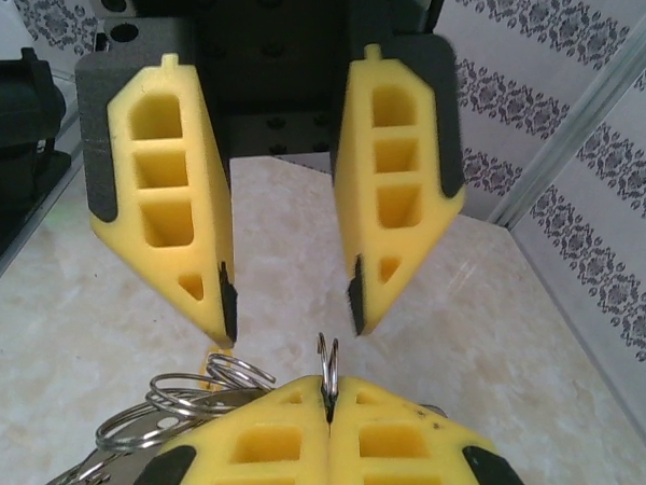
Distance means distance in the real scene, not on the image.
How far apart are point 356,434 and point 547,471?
1.499ft

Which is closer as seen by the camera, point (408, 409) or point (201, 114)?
point (408, 409)

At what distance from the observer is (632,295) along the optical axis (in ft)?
1.959

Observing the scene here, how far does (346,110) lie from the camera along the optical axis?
0.348 feet

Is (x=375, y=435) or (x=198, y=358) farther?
(x=198, y=358)

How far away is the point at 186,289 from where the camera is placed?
0.308 feet

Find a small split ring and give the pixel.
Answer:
(327, 364)

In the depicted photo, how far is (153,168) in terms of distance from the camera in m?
0.096

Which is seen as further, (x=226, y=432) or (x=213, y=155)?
(x=213, y=155)

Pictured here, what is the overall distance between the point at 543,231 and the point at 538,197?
0.072 meters

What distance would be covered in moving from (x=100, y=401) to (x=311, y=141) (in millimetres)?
275

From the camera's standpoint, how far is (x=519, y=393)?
19.05 inches

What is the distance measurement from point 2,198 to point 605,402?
71.2cm

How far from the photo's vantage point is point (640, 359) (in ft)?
1.858

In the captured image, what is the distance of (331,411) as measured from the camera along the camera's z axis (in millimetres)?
76

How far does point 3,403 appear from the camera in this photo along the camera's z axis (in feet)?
0.951

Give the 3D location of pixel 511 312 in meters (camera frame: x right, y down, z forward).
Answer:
(0.274, 0.101, 0.608)

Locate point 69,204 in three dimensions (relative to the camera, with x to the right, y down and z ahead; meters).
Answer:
(-0.267, -0.040, 0.448)
